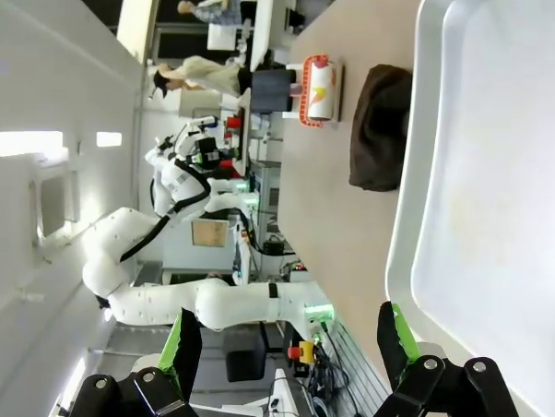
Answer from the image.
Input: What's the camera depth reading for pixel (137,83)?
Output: 16.4 feet
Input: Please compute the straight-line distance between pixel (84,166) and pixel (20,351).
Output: 6.8 feet
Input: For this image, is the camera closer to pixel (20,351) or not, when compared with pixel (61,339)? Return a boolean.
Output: True
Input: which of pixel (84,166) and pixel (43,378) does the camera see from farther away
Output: Pixel (84,166)
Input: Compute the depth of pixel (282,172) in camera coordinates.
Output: 3.5 feet
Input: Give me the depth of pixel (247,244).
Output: 8.4 feet
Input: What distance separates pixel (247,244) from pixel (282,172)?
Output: 5.2 feet
